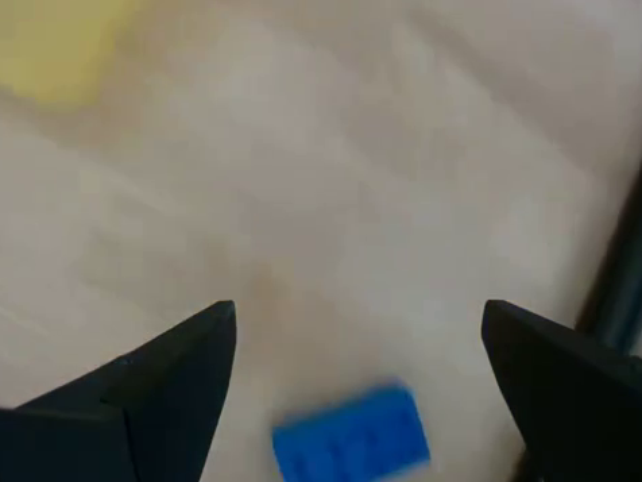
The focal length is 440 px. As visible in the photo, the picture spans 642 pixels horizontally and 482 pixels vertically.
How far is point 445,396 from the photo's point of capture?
21.1 cm

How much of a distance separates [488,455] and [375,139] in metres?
0.164

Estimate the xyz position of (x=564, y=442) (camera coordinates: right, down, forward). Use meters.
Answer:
(0.043, 0.036, 0.077)

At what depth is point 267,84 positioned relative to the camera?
19.8 cm

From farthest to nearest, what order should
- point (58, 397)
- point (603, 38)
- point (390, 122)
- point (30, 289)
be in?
point (603, 38), point (390, 122), point (30, 289), point (58, 397)

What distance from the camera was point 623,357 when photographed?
0.074 m

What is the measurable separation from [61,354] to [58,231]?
2.00 inches

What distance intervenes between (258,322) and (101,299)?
0.066 meters

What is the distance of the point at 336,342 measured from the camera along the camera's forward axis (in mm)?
201

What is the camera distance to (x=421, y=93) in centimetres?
21.3

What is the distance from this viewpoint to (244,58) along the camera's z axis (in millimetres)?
196

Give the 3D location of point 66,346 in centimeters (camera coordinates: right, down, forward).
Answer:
(-10.5, 4.4, 17.8)

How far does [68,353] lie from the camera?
0.585 feet

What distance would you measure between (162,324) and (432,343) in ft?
0.408

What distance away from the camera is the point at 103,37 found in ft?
0.602

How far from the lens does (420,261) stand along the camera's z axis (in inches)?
8.27

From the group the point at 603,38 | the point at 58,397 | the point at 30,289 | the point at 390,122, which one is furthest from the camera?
the point at 603,38

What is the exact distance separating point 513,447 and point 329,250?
0.136 m

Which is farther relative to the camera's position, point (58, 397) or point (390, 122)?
point (390, 122)

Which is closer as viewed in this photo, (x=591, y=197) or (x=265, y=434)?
(x=265, y=434)

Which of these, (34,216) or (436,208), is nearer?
(34,216)

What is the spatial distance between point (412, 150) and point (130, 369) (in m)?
0.173

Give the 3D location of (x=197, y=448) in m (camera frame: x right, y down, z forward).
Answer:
(-0.023, 0.039, 0.082)
